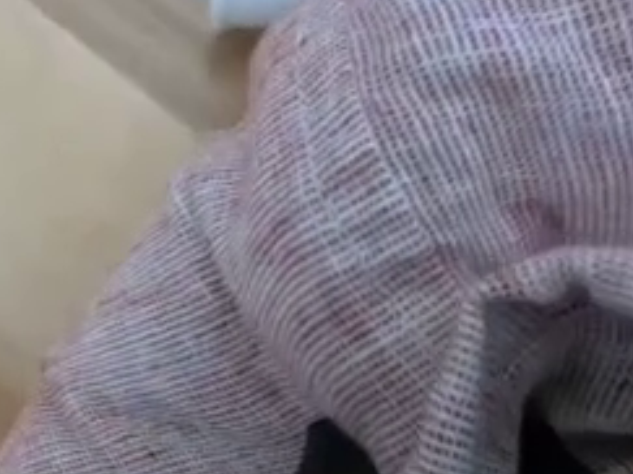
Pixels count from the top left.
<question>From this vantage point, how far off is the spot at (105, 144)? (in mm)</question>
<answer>around 139 mm</answer>
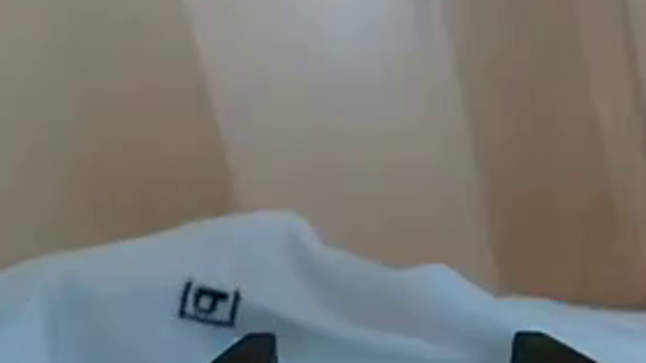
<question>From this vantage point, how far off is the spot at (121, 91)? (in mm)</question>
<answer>around 126 mm</answer>
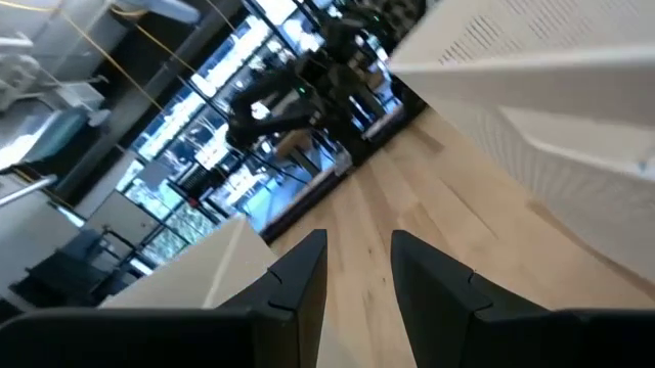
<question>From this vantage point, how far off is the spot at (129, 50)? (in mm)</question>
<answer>around 3574 mm</answer>
